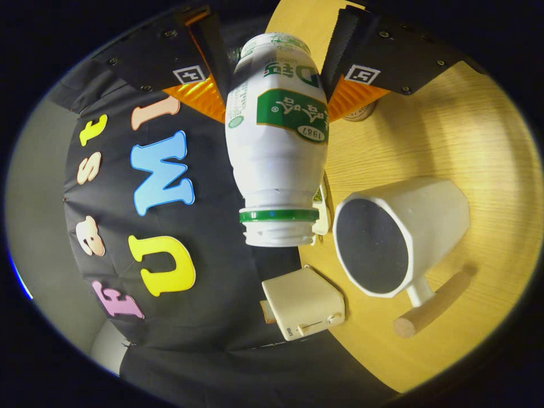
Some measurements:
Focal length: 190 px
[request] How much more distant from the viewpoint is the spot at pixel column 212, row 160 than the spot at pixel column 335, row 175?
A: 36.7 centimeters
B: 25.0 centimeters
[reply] A
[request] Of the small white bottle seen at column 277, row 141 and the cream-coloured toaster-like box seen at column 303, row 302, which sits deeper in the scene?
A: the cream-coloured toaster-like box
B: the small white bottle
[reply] A
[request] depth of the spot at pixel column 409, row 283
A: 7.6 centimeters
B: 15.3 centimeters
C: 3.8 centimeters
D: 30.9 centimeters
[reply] A
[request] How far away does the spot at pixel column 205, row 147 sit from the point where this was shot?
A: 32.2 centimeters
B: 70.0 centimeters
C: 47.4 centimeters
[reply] B
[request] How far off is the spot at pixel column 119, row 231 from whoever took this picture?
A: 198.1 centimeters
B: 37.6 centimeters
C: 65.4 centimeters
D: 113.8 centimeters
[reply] C
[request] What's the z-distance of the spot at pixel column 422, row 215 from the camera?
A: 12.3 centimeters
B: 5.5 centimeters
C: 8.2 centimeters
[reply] C
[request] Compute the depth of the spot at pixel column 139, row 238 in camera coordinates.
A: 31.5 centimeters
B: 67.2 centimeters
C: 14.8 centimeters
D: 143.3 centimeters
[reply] B
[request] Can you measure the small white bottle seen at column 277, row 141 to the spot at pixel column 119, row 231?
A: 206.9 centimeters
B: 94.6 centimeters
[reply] B
